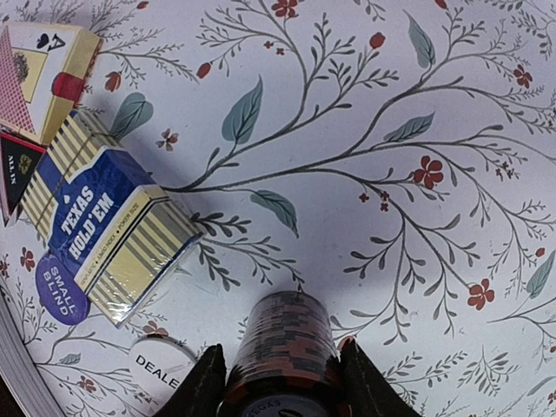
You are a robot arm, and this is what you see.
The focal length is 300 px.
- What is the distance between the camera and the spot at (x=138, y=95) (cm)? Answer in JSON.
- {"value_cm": 13.1}
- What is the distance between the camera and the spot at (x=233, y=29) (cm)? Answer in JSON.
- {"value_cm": 12.5}
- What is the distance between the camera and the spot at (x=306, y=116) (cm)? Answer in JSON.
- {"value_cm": 12.8}
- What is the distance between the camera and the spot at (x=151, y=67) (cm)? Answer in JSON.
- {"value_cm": 12.9}
